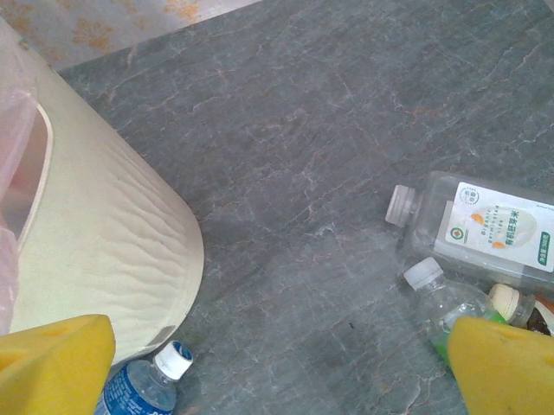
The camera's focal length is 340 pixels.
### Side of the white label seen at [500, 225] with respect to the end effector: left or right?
Should be right.

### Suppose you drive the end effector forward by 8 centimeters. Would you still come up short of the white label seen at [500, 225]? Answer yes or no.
yes

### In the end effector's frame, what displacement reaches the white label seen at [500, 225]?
Shift 19.6 centimeters to the right, 7.5 centimeters down and 19.2 centimeters forward.

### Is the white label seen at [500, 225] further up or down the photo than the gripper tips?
In the photo, the white label seen at [500, 225] appears further up.

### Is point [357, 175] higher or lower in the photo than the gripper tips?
In the photo, point [357, 175] appears higher than the gripper tips.

